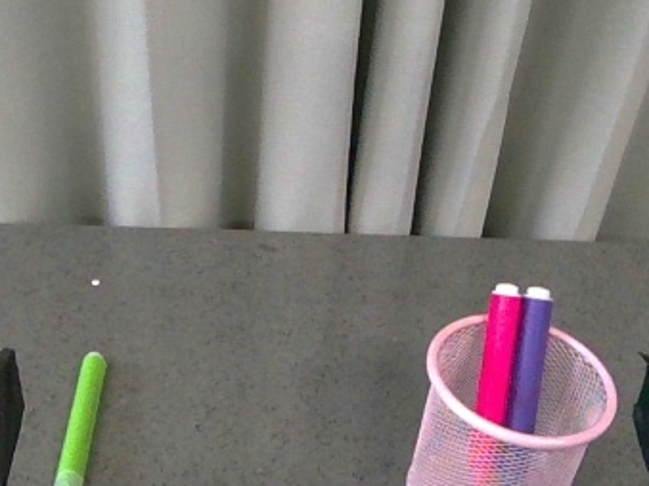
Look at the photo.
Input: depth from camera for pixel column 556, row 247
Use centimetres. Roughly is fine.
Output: 70 cm
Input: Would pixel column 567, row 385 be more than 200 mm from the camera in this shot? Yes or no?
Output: yes
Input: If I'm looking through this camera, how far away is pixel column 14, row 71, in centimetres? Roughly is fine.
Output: 58 cm
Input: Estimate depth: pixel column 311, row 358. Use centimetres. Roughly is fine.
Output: 53 cm
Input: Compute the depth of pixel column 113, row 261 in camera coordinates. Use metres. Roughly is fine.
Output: 0.61 m
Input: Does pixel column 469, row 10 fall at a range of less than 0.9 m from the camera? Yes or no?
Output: yes
